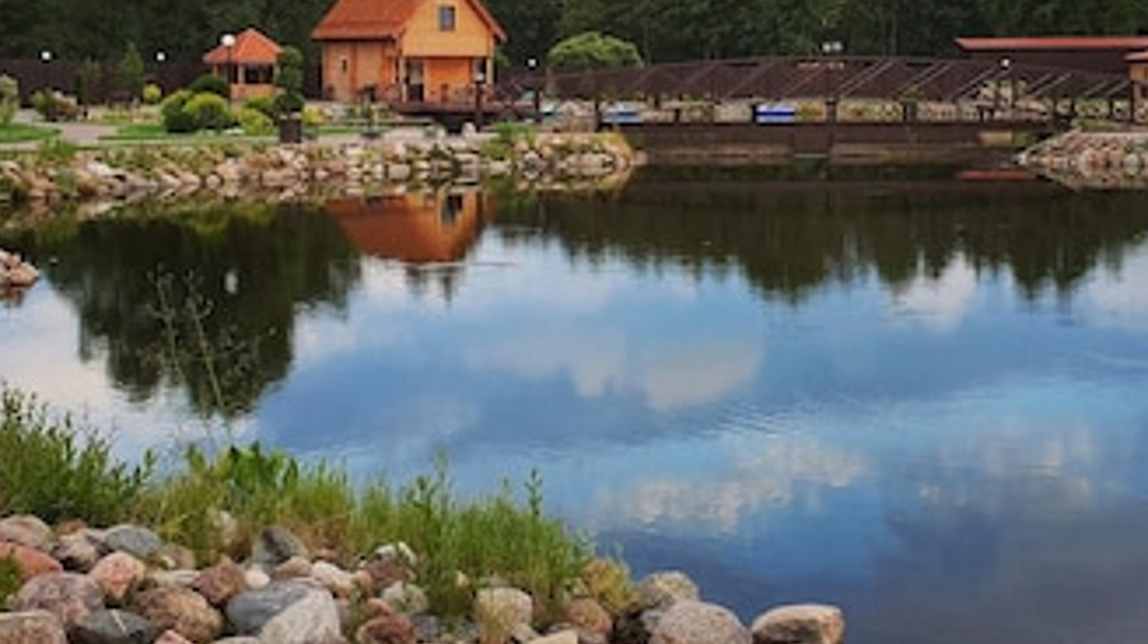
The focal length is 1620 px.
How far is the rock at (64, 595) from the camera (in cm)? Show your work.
Opposite edges: (24, 583), (102, 610)
Actual size ~ 32.6 cm
Apparent size = sqrt((102 - 24)**2 + (610 - 583)**2) = 83 px
Depth = focal length * actual size / apparent size = 1620 * 32.6 / 83 = 636.3 cm
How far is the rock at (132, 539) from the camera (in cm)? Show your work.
Opposite edges: (101, 535), (163, 548)
Actual size ~ 29.1 cm
Apparent size = sqrt((163 - 101)**2 + (548 - 535)**2) = 63 px
Depth = focal length * actual size / apparent size = 1620 * 29.1 / 63 = 748.3 cm
